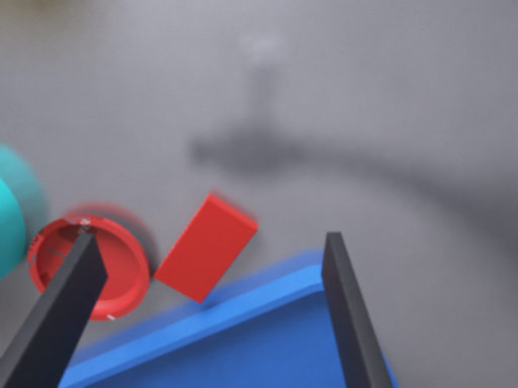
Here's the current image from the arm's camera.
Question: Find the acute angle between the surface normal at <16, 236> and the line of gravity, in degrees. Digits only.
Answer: 90

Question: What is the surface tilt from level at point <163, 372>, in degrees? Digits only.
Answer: 0

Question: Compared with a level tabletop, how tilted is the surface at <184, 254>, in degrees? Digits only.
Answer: 0

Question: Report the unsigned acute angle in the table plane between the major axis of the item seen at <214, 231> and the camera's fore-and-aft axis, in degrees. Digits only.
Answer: 32

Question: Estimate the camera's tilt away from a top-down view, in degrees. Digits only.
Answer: 20

